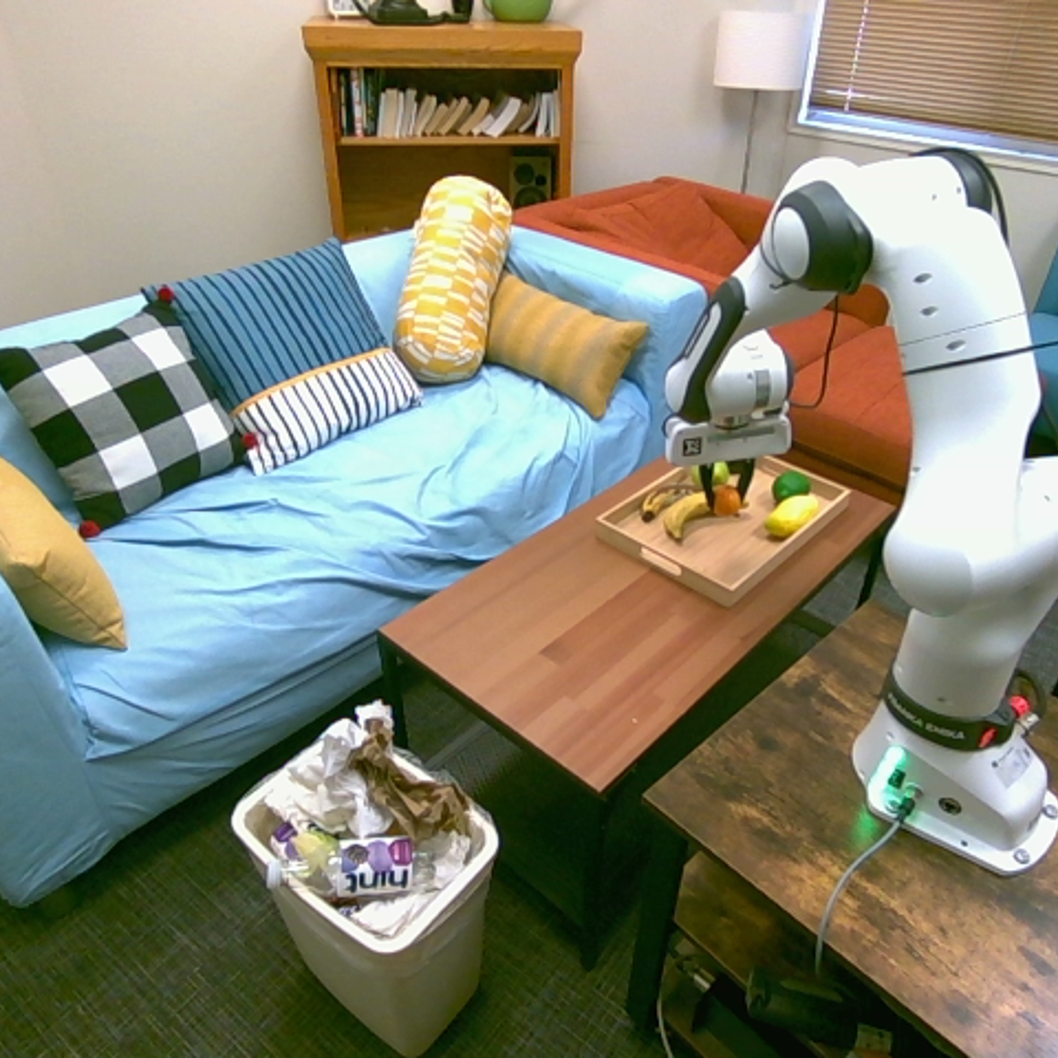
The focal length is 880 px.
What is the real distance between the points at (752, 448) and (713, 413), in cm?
21.5
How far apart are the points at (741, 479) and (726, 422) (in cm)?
13.5
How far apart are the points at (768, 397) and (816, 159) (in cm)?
35.6
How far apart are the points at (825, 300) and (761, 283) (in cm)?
7.8
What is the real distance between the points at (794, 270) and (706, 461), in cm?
44.3
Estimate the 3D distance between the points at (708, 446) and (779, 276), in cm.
40.5
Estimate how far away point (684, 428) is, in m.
1.358
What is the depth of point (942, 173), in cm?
81.9
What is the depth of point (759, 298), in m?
1.037
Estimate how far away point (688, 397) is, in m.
1.189
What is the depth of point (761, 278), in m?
1.029
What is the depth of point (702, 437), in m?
1.373
